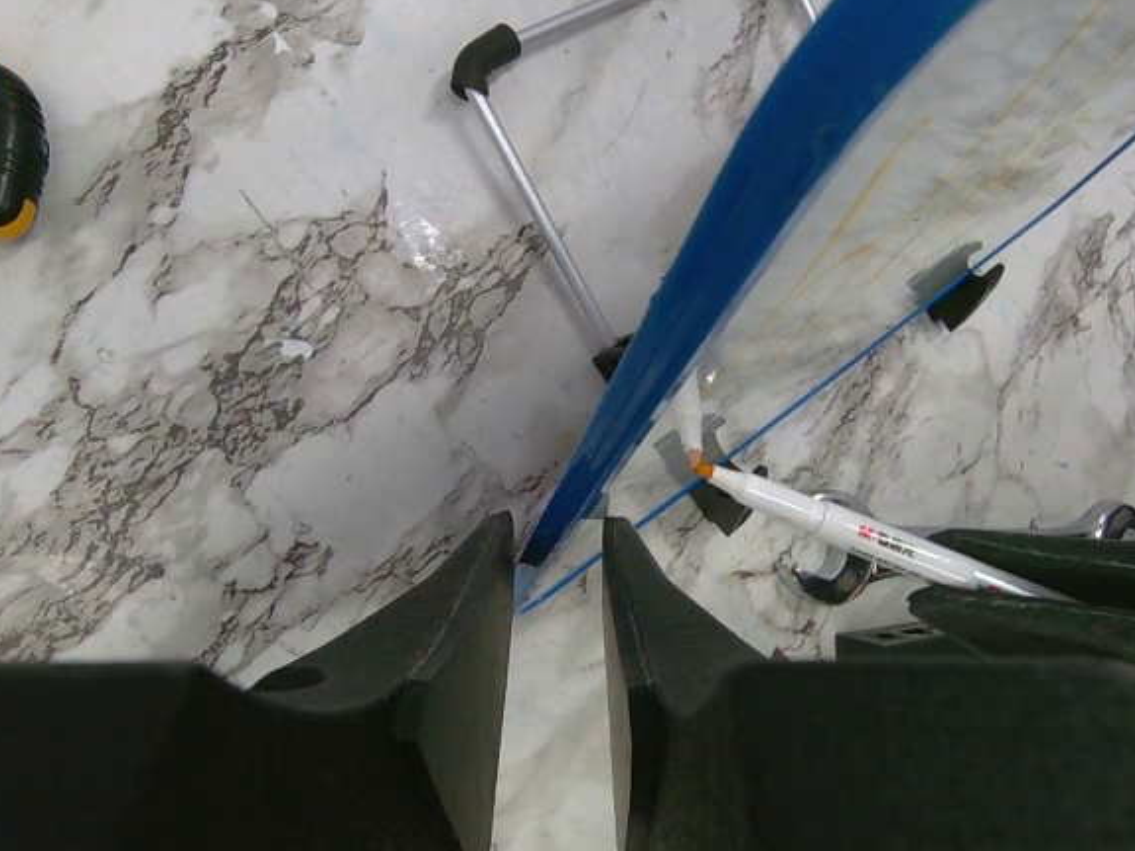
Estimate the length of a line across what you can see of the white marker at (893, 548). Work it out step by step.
Real size ≈ 8.3 cm
Edges: (700, 473), (1014, 595)
Size in pixels = √((1014 - 700)² + (595 - 473)²) = 337 px
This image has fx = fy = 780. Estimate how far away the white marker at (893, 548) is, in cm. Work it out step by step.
Depth = focal length · real size / size in pixels = 780 · 8.3 / 337 = 19.2 cm
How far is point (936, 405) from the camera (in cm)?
32.4
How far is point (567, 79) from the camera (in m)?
0.25
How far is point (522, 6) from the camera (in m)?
0.25
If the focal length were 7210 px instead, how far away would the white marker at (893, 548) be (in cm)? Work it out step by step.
Depth = focal length · real size / size in pixels = 7210 · 8.3 / 337 = 177.6 cm
